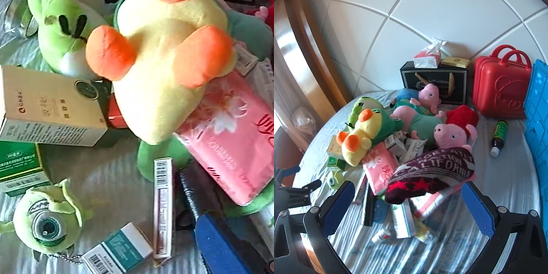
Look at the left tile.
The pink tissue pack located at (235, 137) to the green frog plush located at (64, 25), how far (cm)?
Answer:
It's about 20.5 cm.
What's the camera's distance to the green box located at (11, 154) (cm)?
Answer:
About 24.4 cm from the camera.
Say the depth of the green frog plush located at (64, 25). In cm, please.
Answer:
It's roughly 25.5 cm from the lens.
